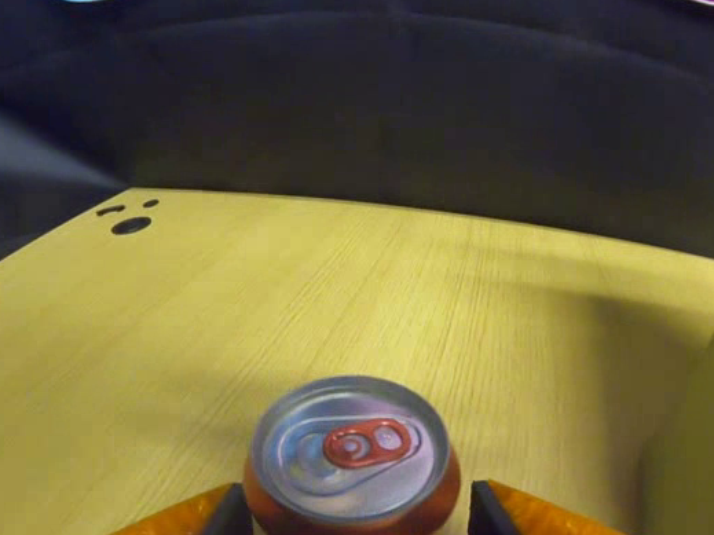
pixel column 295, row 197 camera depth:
58.9 cm
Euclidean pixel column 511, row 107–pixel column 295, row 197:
31.5 cm
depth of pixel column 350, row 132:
47.6 cm
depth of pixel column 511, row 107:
38.8 cm
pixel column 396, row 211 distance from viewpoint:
54.0 cm
